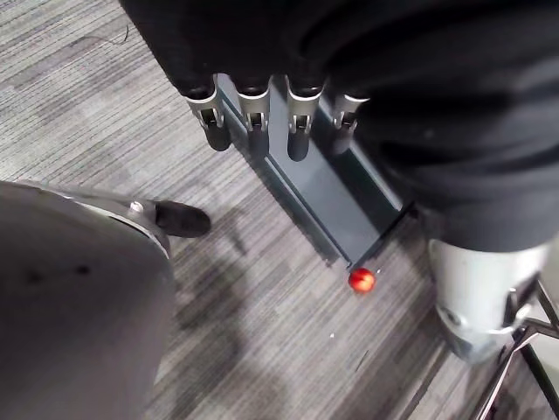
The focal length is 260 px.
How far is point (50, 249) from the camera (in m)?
0.109
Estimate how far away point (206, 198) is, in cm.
56.4
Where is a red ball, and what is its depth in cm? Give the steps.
Position in the image: (362, 280)
Edges: (353, 289), (371, 272)
Apparent size = sqrt((371 - 353)**2 + (289 - 272)**2) = 25 px
Physical size ~ 5.8 cm
Distance from the camera = focal length * physical size / apparent size = 260 * 5.8 / 25 = 60.3 cm
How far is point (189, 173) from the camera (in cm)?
55.4
